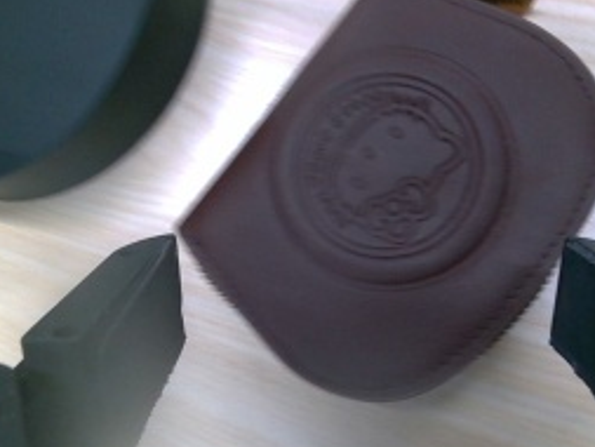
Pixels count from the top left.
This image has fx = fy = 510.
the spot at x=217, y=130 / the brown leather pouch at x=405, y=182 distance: 3 inches
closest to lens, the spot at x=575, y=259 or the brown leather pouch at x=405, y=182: the spot at x=575, y=259
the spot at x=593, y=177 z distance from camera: 5 inches
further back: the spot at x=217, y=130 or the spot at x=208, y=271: the spot at x=217, y=130
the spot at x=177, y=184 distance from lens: 7 inches
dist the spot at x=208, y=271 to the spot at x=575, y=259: 4 inches
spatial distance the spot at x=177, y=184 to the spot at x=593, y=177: 5 inches
